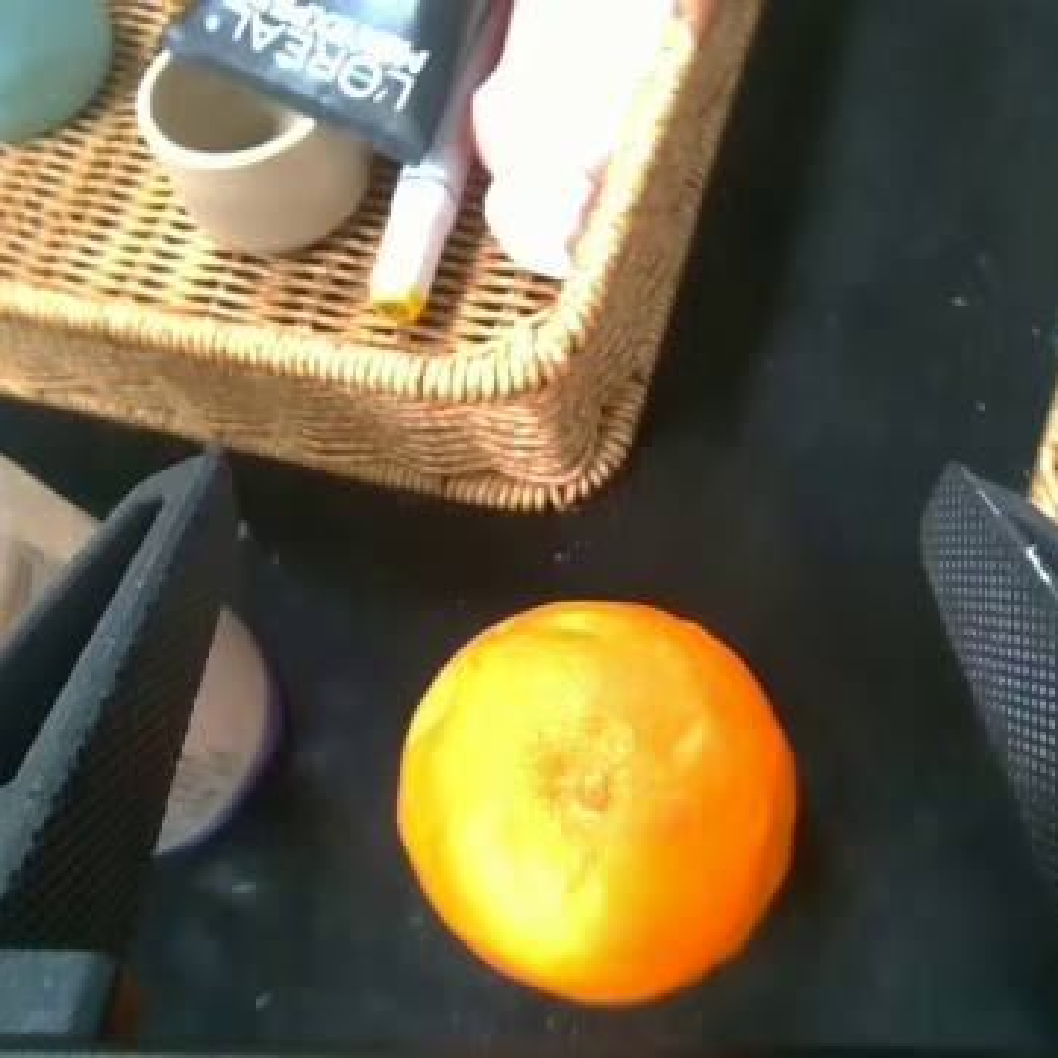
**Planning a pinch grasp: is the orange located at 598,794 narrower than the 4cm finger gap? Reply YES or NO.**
NO

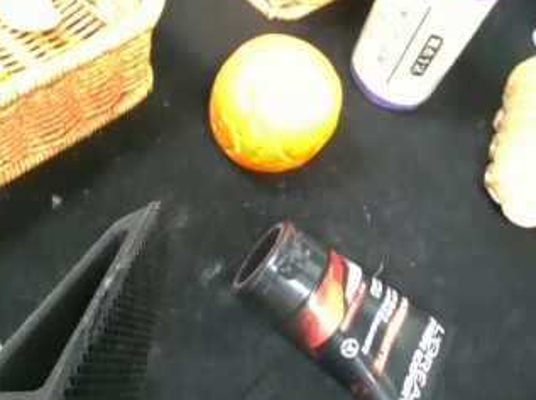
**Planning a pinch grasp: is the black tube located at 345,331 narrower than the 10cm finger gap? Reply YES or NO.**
YES

